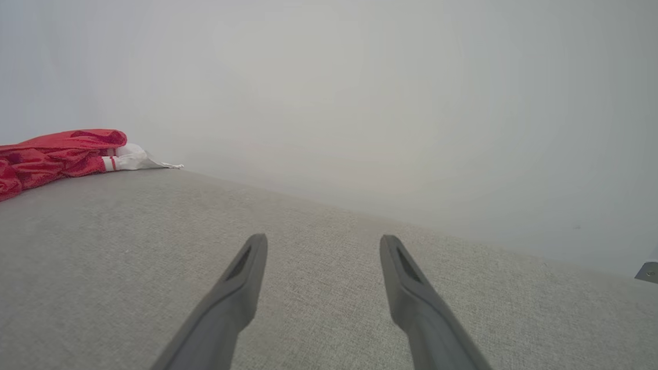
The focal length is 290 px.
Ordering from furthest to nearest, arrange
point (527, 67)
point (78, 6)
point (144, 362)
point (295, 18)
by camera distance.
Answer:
point (78, 6) → point (295, 18) → point (527, 67) → point (144, 362)

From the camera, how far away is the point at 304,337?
6.77 inches

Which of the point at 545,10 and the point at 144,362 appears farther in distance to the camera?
the point at 545,10

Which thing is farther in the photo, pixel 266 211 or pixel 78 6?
pixel 78 6

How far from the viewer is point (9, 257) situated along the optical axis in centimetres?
23.6

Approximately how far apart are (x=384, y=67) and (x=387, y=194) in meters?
0.21

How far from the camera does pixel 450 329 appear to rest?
0.219 ft

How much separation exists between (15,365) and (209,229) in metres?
0.16

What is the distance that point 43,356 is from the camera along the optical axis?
153mm

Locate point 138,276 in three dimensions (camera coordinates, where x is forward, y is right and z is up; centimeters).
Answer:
(21.3, -14.7, -7.1)

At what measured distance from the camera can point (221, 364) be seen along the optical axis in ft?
0.23

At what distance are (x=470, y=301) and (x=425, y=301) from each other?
6.43 inches

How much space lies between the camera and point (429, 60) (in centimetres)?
40.5

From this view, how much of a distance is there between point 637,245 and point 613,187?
0.09m

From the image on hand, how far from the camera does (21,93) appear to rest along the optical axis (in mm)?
708

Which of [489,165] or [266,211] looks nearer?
[266,211]

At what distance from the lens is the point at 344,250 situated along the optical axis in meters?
0.26

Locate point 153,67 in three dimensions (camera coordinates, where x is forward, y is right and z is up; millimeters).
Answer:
(600, -375, 251)

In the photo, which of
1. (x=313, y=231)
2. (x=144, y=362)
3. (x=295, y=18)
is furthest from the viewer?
(x=295, y=18)

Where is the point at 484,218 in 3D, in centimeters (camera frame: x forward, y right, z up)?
(46.1, 24.5, -5.3)

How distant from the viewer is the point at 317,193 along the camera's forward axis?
56.9 centimetres

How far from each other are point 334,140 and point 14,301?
0.43m

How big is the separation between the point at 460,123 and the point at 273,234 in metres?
0.32
